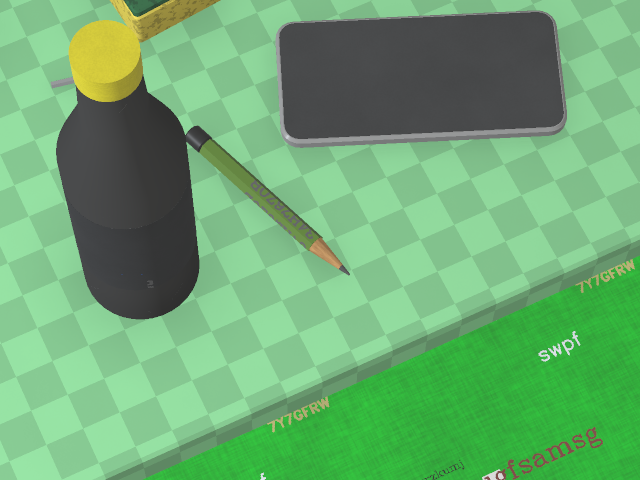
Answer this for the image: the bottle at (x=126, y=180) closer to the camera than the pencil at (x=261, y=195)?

yes

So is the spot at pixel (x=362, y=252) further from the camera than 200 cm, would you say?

no

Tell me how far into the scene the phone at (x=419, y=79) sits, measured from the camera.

112.0 cm

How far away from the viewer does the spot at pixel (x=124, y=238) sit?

97.6 cm

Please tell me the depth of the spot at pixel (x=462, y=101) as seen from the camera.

111.5 cm

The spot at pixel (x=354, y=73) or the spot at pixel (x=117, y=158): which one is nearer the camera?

the spot at pixel (x=117, y=158)

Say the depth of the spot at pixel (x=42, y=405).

105.3 cm

